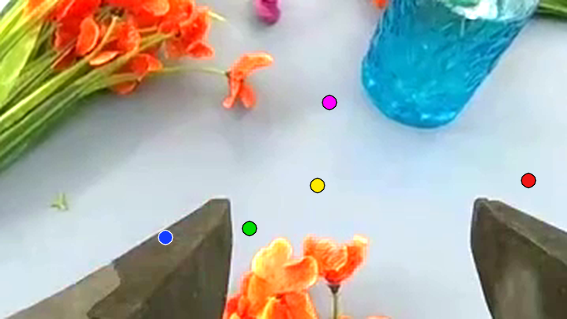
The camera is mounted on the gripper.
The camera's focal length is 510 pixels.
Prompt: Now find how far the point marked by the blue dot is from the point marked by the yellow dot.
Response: 17.0 centimeters

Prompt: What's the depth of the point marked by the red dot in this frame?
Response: 26.8 centimeters

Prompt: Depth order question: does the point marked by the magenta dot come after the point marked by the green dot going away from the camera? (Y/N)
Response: Y

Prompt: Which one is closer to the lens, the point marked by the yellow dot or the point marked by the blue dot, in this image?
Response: The point marked by the blue dot

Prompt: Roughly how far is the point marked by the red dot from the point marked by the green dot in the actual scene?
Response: 15.1 centimeters

